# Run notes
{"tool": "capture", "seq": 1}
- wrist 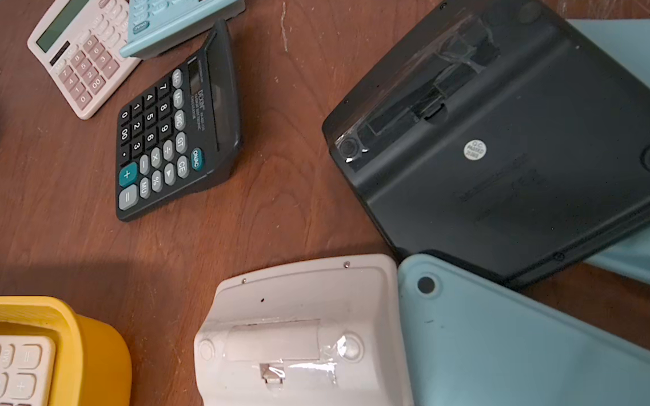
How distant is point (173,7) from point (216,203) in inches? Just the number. 7.5
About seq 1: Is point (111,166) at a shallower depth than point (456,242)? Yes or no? No.
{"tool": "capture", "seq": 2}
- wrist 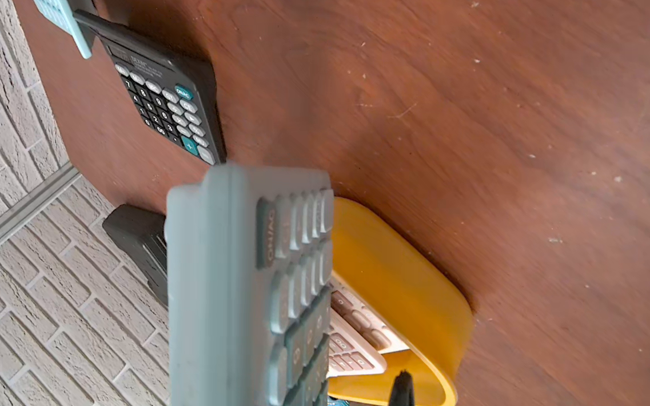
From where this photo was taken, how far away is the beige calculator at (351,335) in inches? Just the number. 13.2
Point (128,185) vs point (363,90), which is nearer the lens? point (363,90)
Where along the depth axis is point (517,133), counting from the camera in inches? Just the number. 8.4
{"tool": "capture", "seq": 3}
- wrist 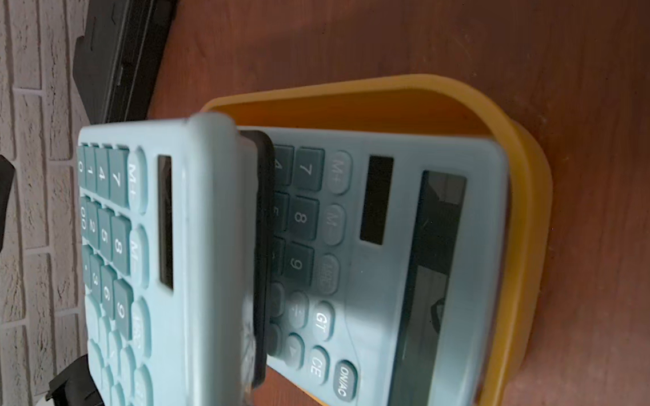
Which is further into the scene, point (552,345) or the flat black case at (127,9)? flat black case at (127,9)
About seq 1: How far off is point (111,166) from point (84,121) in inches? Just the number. 3.3
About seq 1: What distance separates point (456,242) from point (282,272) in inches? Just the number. 3.7
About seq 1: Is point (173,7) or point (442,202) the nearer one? point (442,202)
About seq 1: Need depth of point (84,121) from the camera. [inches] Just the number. 14.7
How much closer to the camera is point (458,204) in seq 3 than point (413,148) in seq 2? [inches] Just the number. 3.8
